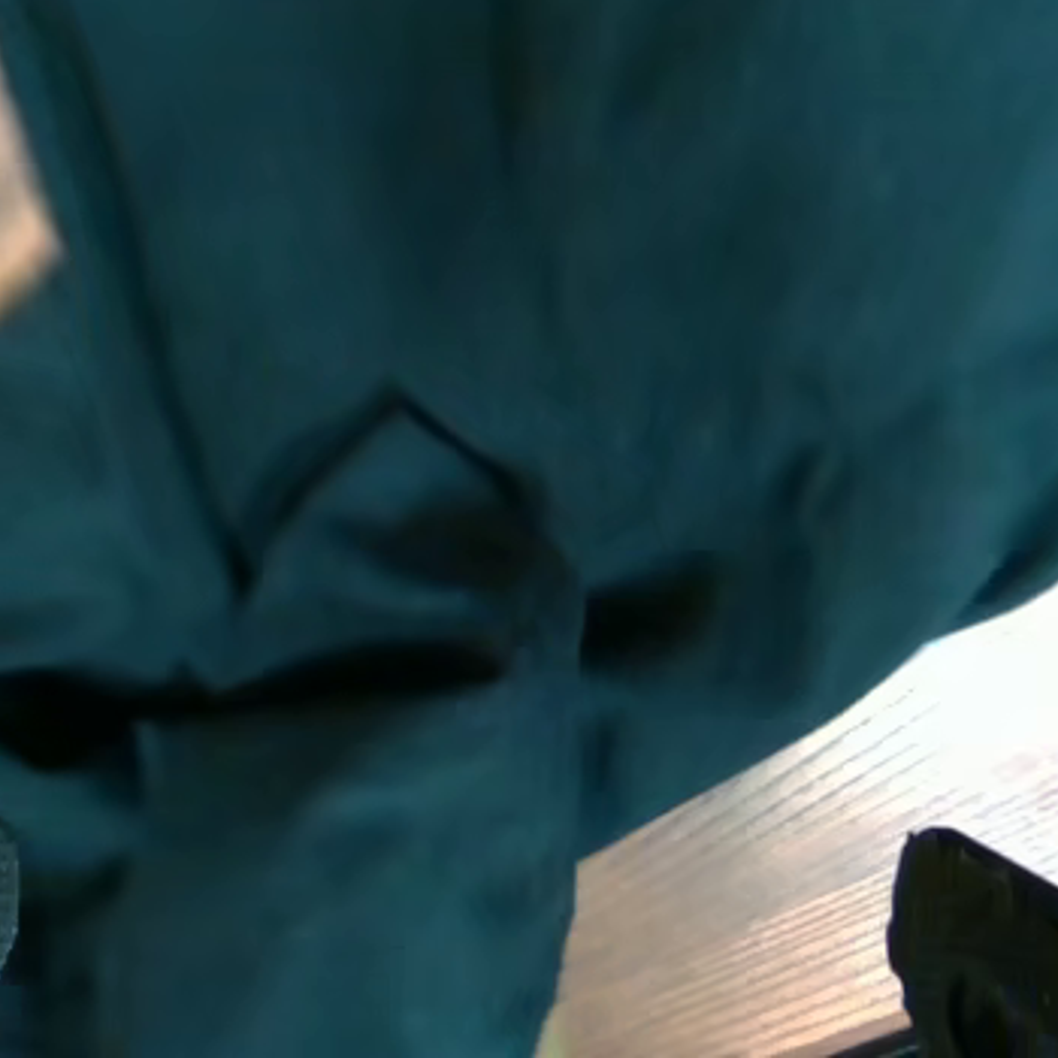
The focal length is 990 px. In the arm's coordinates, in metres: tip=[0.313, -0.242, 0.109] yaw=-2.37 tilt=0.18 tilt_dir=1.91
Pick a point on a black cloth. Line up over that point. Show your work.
Black cloth: at (642, 321)
Spot straight below the gripper: (500, 373)
Gap right in the image ≈ 0.025 m
Gap up in the image ≈ 0.011 m
Image right, in the arm's axes = (cos(yaw), sin(yaw)) = (cos(-2.37), sin(-2.37)) = (-0.717, -0.697)
Image up, in the arm's axes = (-sin(yaw), cos(yaw)) = (0.697, -0.717)
Move = gap right * image right + gap up * image up = 0.025 * (-0.717, -0.697) + 0.011 * (0.697, -0.717) = (-0.010, -0.025) m
New position = tip + move = (0.313, -0.242) + (-0.010, -0.025) = (0.303, -0.267) m
Length of the move = sqrt((-0.010)^2 + (-0.025)^2) = 0.027 m
Lined up already (within 0.02 m)? 0.027 >= 0.02, so no
